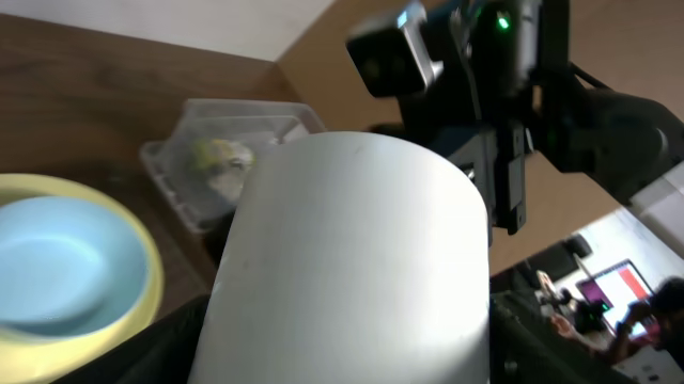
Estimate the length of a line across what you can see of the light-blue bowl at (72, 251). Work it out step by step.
Actual size ≈ 11.4 cm
Opposite edges: (74, 198), (74, 335)
Apparent size = 335 − 198 = 137 px
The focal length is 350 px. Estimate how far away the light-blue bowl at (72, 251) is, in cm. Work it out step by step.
Depth = focal length × actual size / apparent size = 350 × 11.4 / 137 = 29.1 cm
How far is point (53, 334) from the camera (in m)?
0.269
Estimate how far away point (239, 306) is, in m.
0.073
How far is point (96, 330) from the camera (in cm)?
27.6
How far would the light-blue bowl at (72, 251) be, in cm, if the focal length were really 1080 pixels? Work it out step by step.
Depth = focal length × actual size / apparent size = 1080 × 11.4 / 137 = 89.9 cm
